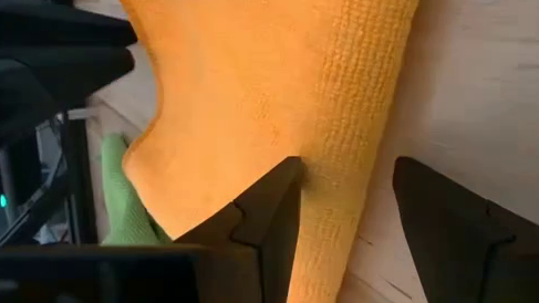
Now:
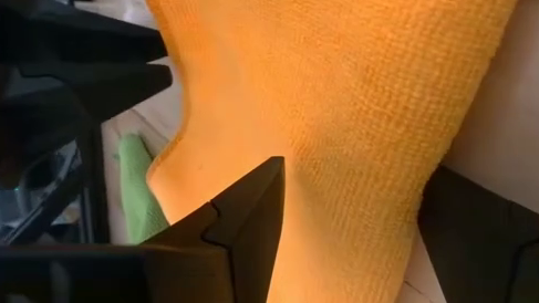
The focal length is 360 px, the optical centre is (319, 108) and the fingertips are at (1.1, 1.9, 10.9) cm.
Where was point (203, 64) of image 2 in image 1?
[171, 51]
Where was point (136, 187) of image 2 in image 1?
[116, 181]
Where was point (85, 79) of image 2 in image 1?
[46, 61]
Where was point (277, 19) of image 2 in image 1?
[230, 0]
